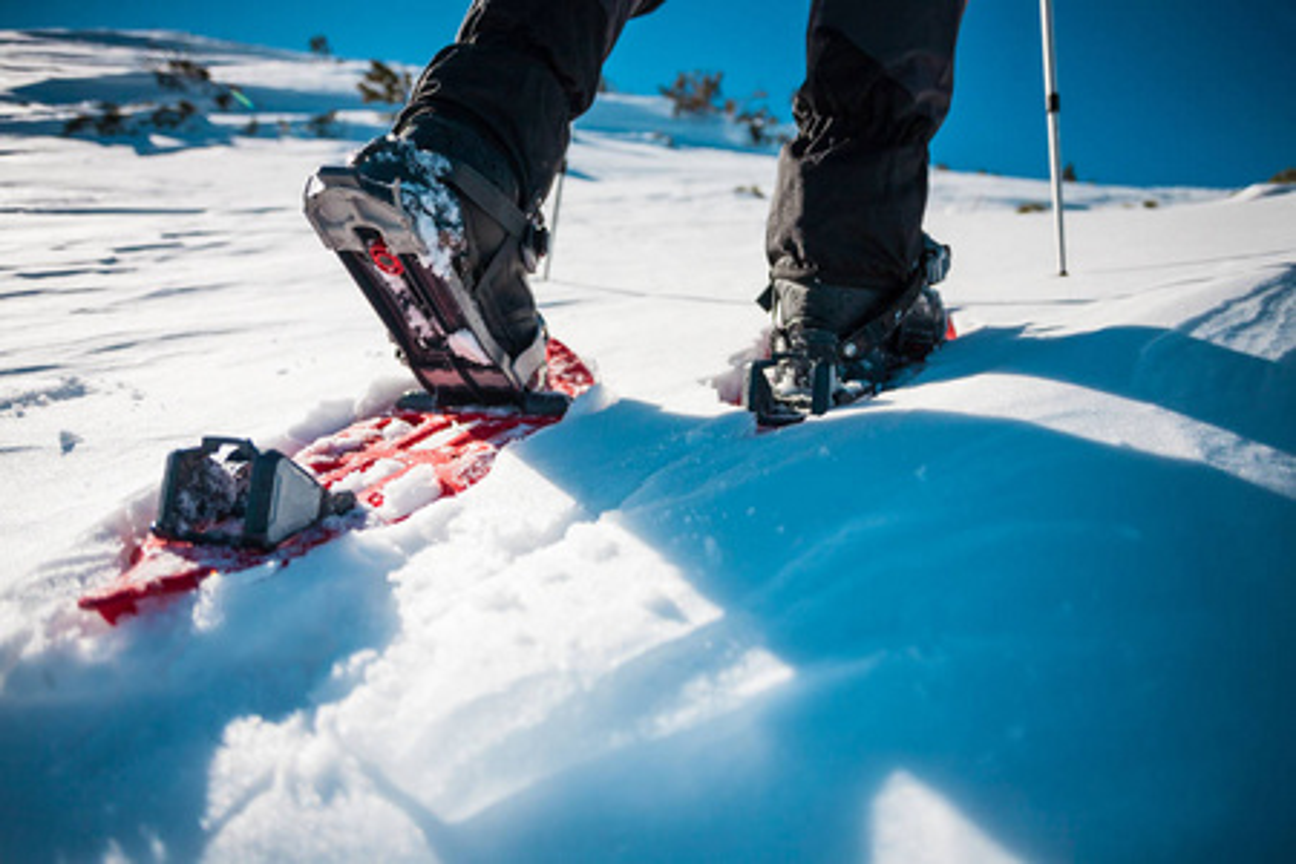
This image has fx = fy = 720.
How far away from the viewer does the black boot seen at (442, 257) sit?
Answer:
It's 58 cm away.
